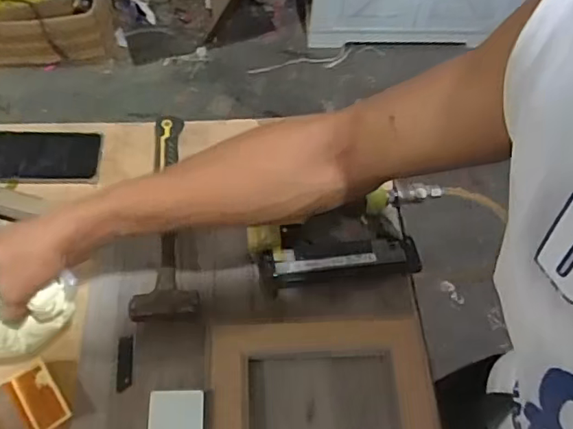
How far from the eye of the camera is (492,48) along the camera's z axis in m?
0.301

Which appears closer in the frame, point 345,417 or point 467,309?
point 345,417

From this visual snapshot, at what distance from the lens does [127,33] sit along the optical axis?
1938mm

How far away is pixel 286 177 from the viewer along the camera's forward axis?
43.8 centimetres

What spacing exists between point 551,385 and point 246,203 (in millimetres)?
251

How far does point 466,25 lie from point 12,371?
6.176 ft

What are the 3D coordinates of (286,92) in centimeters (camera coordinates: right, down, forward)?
(-0.1, -43.6, 192.5)

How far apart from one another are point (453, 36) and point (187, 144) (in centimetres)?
157.9

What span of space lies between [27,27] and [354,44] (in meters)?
1.121

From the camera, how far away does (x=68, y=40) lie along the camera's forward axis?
1764 mm

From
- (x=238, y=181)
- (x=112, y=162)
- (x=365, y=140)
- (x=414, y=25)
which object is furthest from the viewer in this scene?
(x=414, y=25)

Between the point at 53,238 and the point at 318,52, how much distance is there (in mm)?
1696

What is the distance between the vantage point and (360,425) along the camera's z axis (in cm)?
54.3

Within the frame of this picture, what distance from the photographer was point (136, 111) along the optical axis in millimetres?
1823

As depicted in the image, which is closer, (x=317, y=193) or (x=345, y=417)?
(x=317, y=193)

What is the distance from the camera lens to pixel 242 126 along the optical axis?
74.0cm

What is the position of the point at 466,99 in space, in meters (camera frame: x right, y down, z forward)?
(0.103, -0.066, 0.314)

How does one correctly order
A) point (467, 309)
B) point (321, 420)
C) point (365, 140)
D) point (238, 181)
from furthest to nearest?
point (467, 309), point (321, 420), point (238, 181), point (365, 140)

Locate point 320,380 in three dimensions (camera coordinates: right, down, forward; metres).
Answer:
(0.035, 0.172, 0.559)

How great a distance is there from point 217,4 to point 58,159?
1529 millimetres

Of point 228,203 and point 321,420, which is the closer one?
point 228,203

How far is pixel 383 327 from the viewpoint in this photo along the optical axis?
58.8 cm

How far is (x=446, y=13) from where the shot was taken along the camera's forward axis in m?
1.925
